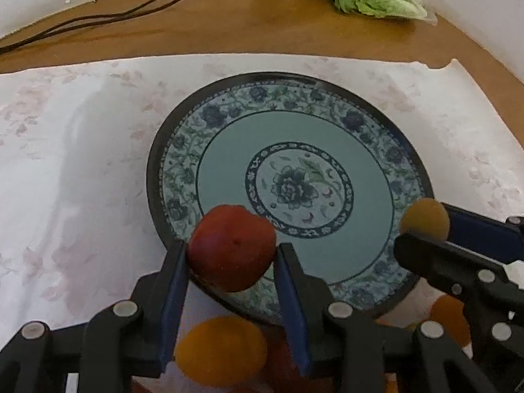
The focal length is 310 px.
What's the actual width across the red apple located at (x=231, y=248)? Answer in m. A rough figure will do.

0.03

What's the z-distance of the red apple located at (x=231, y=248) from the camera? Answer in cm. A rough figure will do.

10

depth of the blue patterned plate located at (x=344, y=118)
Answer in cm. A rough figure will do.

21

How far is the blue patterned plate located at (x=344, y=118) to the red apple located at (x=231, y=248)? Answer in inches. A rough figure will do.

6

